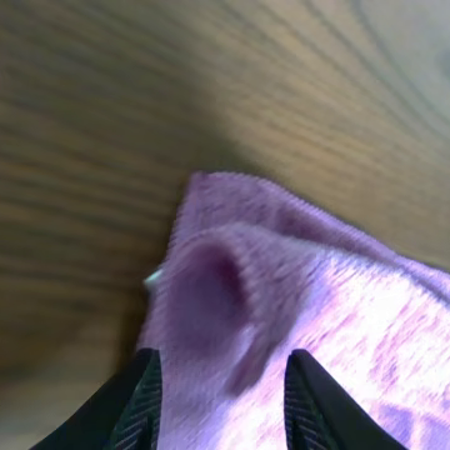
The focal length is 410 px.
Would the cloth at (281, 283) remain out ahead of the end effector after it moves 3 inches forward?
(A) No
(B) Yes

A

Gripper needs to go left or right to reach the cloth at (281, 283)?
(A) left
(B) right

B

